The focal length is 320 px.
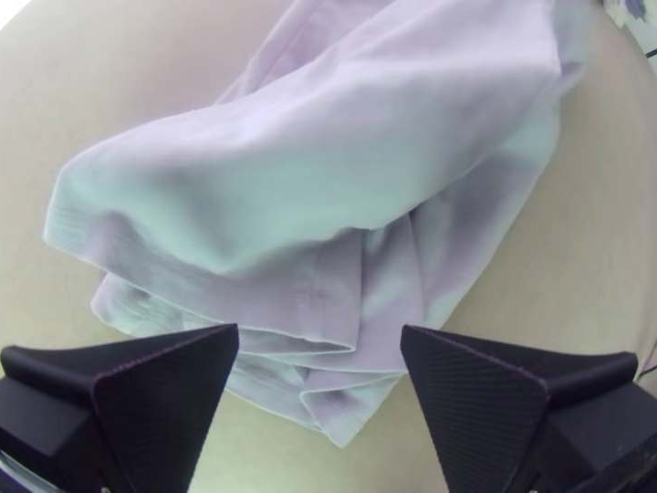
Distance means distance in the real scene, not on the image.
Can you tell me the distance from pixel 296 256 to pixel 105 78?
0.169 metres

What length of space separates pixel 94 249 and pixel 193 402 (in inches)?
4.19

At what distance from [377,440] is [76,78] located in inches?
12.10

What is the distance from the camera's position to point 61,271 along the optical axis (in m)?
0.136

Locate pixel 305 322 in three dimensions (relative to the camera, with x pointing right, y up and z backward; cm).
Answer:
(-1.0, -3.3, -13.3)

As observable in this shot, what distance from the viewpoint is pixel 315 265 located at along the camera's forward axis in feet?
0.447

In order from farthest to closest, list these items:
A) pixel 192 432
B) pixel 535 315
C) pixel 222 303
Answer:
1. pixel 535 315
2. pixel 222 303
3. pixel 192 432

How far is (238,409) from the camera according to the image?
0.152 meters

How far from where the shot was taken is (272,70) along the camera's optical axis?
15.4cm

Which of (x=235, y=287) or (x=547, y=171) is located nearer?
(x=235, y=287)

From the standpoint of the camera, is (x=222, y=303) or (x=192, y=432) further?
(x=222, y=303)

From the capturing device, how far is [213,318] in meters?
0.130

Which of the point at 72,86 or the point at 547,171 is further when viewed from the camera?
the point at 547,171

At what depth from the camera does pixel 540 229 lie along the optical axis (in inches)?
7.41

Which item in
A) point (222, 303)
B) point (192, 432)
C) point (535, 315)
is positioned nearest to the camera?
point (192, 432)

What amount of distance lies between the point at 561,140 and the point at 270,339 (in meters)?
0.262

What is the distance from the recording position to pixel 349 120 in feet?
0.341

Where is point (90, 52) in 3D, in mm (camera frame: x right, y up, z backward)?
(-161, 135, -138)

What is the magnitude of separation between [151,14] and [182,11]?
0.024m

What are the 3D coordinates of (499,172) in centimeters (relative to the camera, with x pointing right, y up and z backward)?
(9.7, 4.2, -15.6)

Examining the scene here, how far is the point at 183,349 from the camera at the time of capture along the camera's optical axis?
69 millimetres

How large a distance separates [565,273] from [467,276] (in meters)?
0.124

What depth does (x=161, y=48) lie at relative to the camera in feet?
0.483
